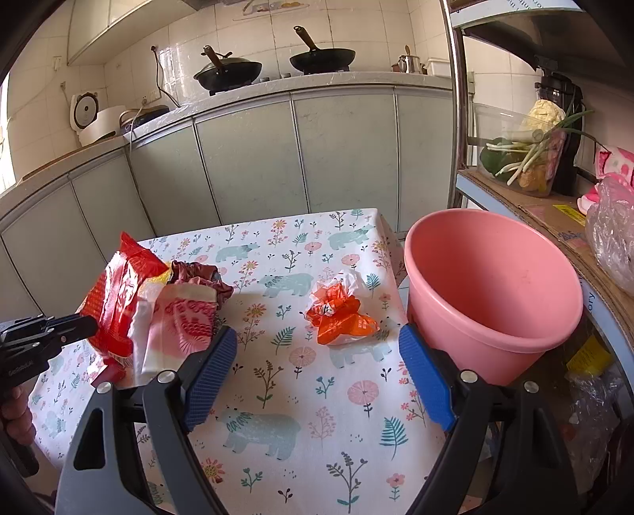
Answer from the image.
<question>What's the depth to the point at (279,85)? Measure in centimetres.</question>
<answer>About 70.5cm</answer>
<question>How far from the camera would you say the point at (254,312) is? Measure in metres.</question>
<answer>About 0.247m</answer>
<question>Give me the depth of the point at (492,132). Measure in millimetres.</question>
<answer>About 335mm</answer>
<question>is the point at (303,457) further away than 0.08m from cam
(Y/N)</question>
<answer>Y</answer>
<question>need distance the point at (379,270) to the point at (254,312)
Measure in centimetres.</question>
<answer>About 14.1cm</answer>
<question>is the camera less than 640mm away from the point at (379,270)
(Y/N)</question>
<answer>Y</answer>
